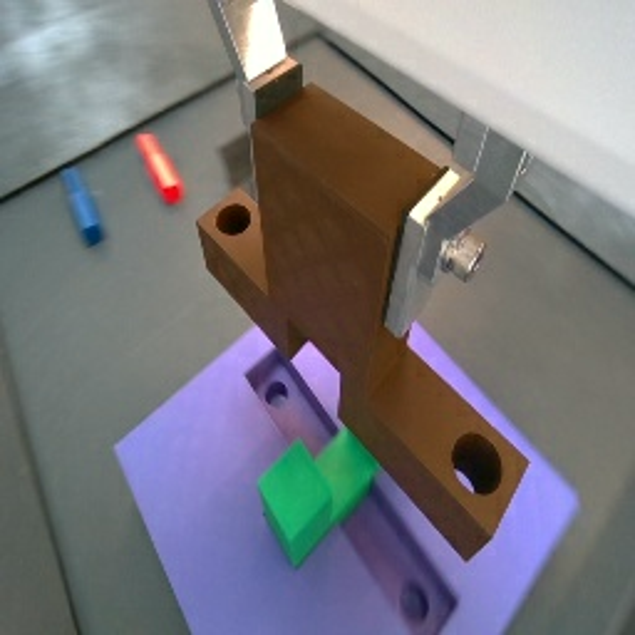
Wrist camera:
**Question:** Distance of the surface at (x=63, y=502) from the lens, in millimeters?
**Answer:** approximately 315mm

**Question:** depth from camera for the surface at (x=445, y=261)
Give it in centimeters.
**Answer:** approximately 11.2cm

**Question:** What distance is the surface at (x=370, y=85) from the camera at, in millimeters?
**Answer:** approximately 578mm

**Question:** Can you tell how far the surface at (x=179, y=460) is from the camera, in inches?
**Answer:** approximately 10.7in

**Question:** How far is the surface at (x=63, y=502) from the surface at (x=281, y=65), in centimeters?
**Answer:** approximately 31.4cm

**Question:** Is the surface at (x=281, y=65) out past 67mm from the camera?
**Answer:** yep

